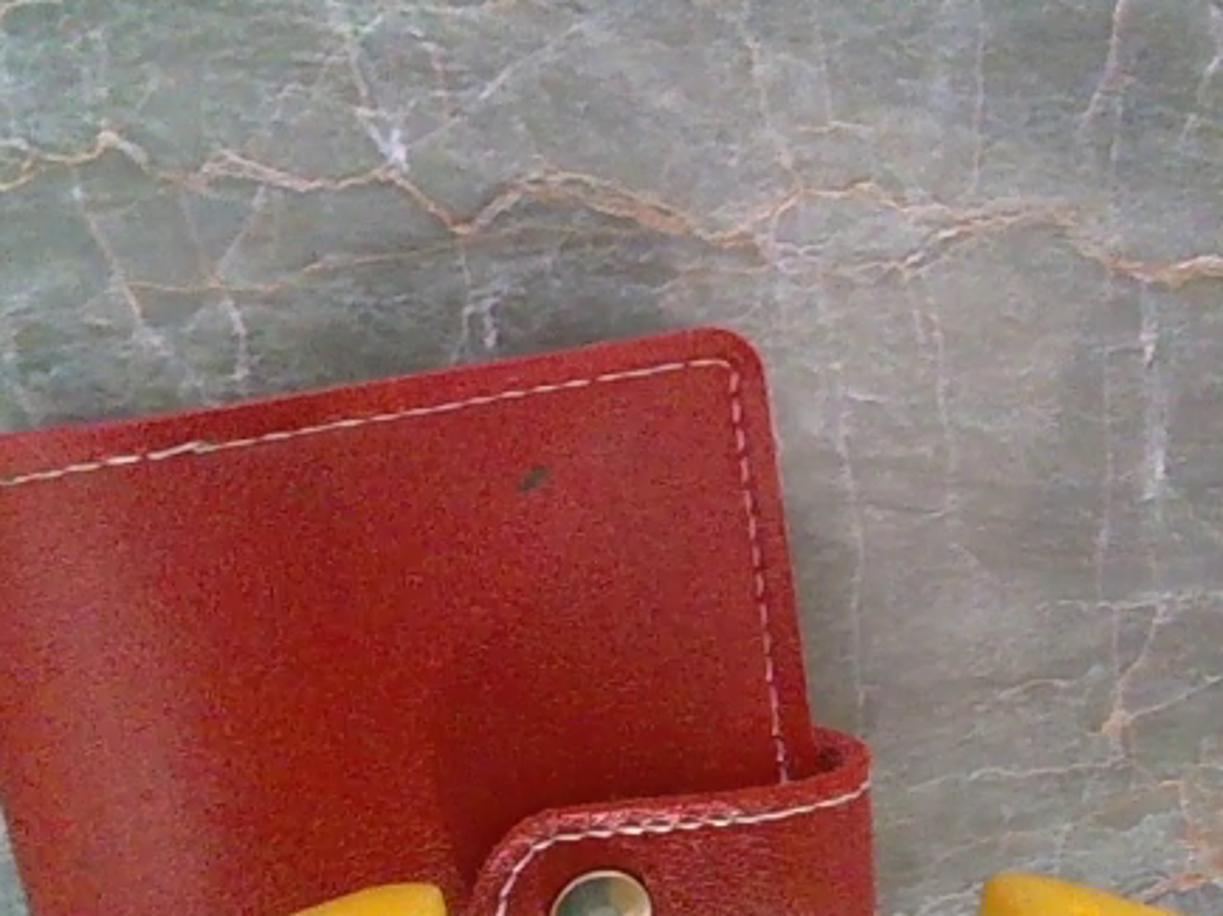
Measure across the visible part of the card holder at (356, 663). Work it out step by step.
Real span ≈ 8.0 cm
Opposite edges: (20, 877), (867, 750)
Span in pixels = sqrt((867 - 20)^2 + (877 - 750)^2) = 856 px
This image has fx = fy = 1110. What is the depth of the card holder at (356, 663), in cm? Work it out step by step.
Distance from the camera = focal length * real span / span in pixels = 1110 * 8.0 / 856 = 10.4 cm
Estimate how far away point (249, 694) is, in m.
0.097
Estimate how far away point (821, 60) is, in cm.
11.2
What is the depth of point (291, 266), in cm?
10.7
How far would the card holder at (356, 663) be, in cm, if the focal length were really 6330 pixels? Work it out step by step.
Distance from the camera = focal length * real span / span in pixels = 6330 * 8.0 / 856 = 59.2 cm
